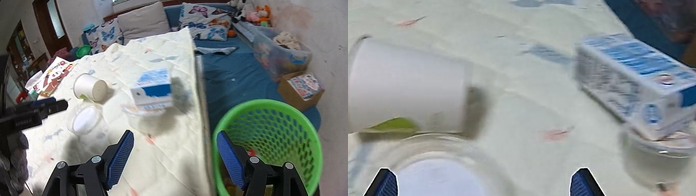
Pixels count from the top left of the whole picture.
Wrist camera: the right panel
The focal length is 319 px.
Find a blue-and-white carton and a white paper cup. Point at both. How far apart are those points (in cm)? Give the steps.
Blue-and-white carton: pixel (640, 83), depth ≈ 21.0 cm
White paper cup: pixel (405, 93), depth ≈ 19.9 cm
Gap in the image plane ≈ 16.3 cm
Depth gap = 21.0 − 19.9 = 1.1 cm
Total distance = √(gap in the image plane² + depth gap²) = √(16.3² + 1.1²) = 16.3 cm
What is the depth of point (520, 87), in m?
0.280
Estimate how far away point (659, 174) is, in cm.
22.7
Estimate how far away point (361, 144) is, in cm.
22.9
